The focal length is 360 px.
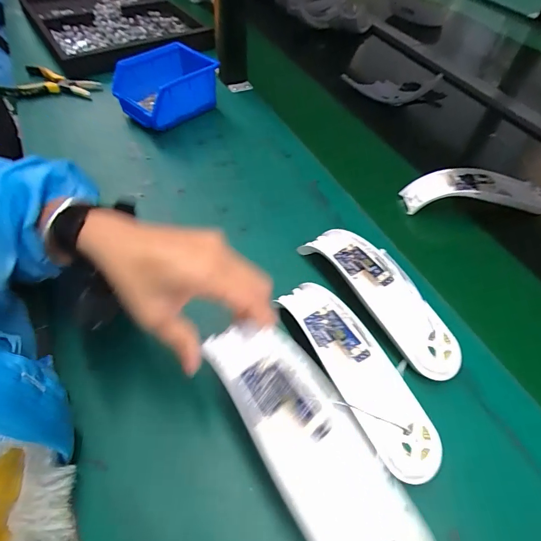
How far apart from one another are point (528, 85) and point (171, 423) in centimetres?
128.9

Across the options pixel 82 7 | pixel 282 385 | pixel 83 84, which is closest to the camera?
pixel 282 385

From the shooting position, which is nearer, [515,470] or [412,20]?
[515,470]

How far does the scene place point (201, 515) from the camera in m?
0.275

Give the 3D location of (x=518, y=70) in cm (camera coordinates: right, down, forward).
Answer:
(69.7, -56.3, 101.4)

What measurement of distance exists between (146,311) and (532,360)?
1.438ft

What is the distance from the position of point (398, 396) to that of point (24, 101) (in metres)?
0.680

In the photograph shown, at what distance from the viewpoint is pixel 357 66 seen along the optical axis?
997 mm

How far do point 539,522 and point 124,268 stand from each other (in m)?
0.362

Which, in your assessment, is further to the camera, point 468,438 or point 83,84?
point 83,84

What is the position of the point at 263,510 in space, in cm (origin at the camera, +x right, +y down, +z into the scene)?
(-0.5, 18.5, 27.8)

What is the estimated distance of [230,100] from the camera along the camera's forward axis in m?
0.612

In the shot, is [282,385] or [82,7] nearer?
[282,385]

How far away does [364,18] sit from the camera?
90.4cm

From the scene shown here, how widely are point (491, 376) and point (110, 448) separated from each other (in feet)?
1.133

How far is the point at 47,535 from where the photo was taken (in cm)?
23.6

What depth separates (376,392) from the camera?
0.295m

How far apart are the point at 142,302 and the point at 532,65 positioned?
4.094 feet

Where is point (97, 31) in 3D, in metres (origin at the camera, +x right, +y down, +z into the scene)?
(-0.334, -0.463, 0.698)

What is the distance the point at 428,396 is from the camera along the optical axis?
32.7 cm

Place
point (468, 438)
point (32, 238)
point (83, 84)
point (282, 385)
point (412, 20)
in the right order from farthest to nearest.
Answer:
point (412, 20) → point (83, 84) → point (468, 438) → point (32, 238) → point (282, 385)

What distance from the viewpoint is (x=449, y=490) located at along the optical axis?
0.298 metres

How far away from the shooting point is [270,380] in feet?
0.744
